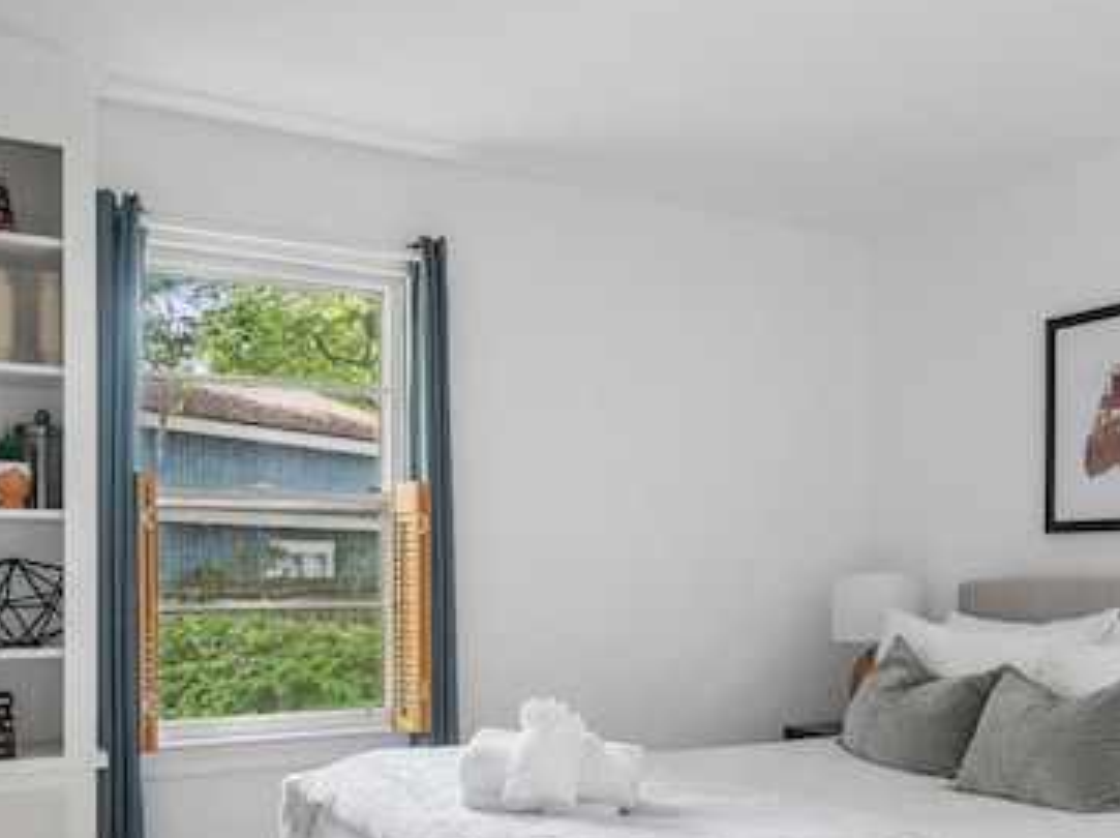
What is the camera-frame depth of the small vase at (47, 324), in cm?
345.9
